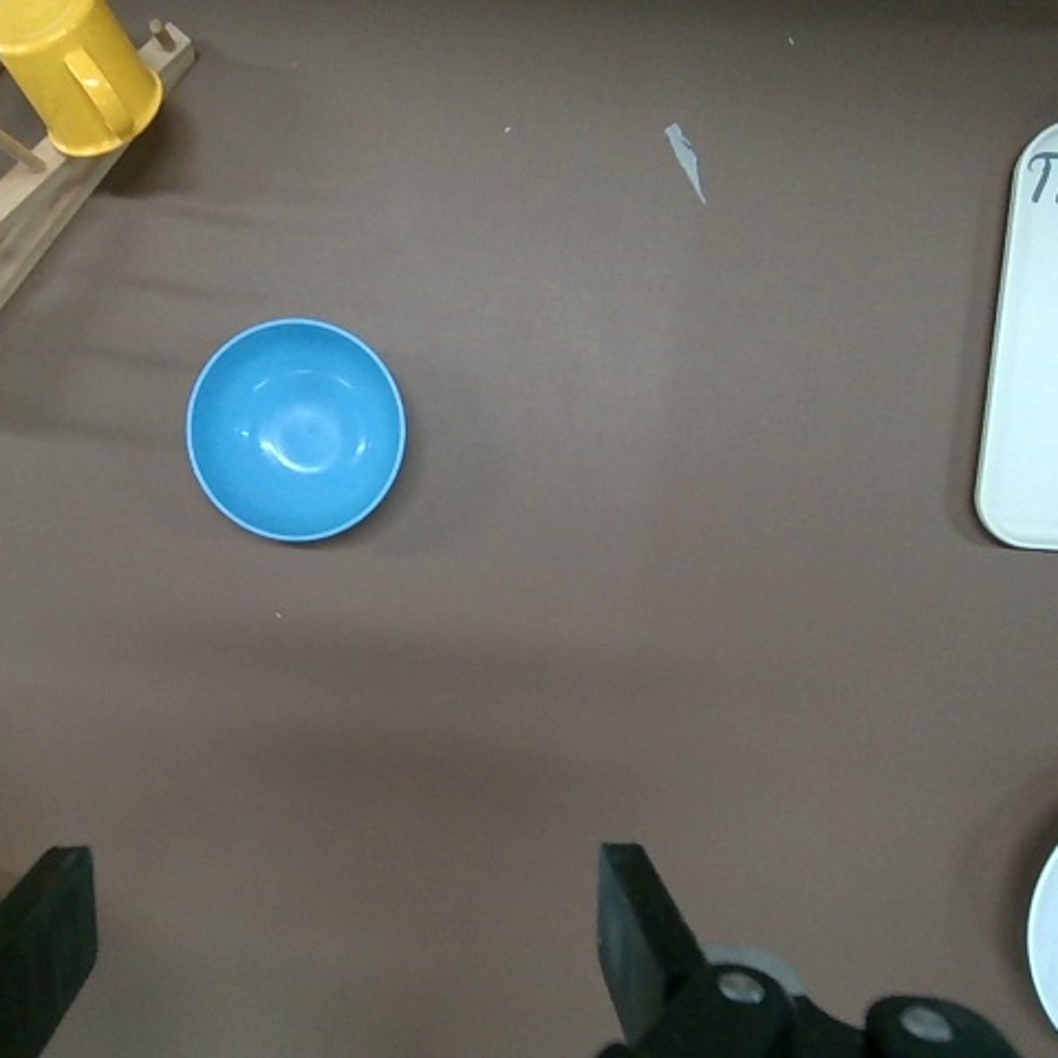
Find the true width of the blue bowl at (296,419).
Around 0.133 meters
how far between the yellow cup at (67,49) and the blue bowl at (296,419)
Around 0.237 meters
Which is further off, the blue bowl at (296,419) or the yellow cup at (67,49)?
The blue bowl
